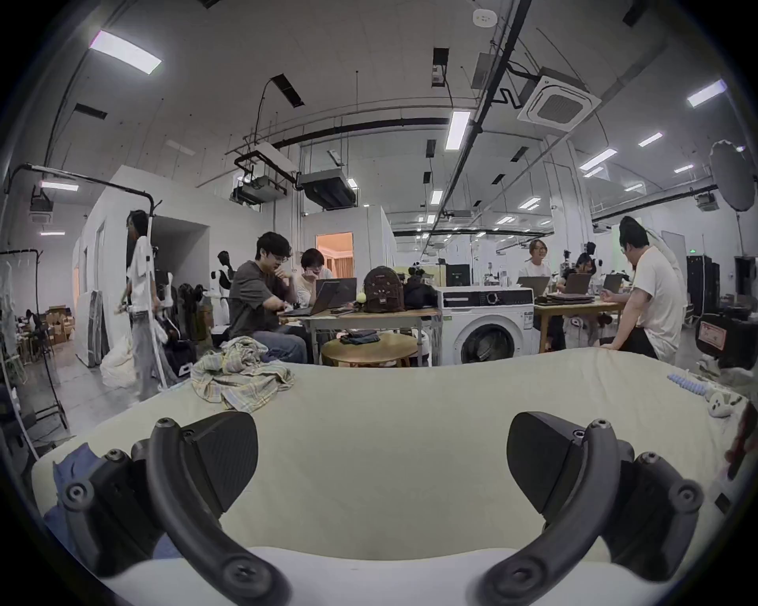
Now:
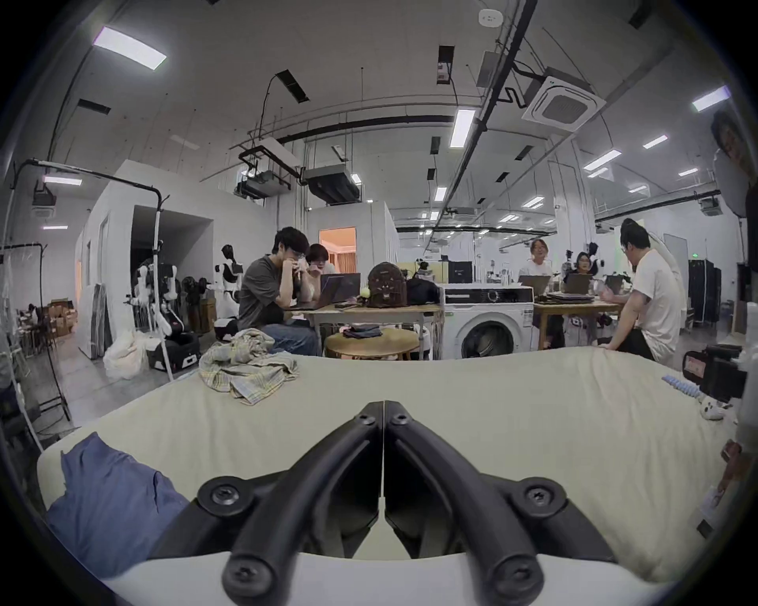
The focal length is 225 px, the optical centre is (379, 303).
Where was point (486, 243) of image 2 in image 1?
[484, 245]
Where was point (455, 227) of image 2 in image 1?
[452, 230]
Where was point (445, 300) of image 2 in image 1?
[444, 303]
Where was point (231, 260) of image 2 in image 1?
[227, 267]
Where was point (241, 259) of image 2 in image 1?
[235, 265]
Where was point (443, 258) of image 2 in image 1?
[440, 261]
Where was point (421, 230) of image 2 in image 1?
[417, 234]
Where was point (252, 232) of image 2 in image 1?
[248, 238]
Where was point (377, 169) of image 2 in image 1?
[373, 173]
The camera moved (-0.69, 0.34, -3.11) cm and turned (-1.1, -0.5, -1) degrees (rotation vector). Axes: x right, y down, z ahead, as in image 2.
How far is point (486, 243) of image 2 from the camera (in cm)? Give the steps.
Same point in image 1: (484, 245)
Lens distortion: too large to triangulate
Depth by eye ≈ 723.9 cm
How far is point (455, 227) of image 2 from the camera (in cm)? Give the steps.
Same point in image 1: (452, 230)
Lens distortion: small
Without the rotation = (452, 230) rotated by (1.1, 0.5, 1) degrees = (456, 226)
Shift in x = 456 - 455 = 1 px, too small to triangulate
Depth by eye ≈ 737.8 cm
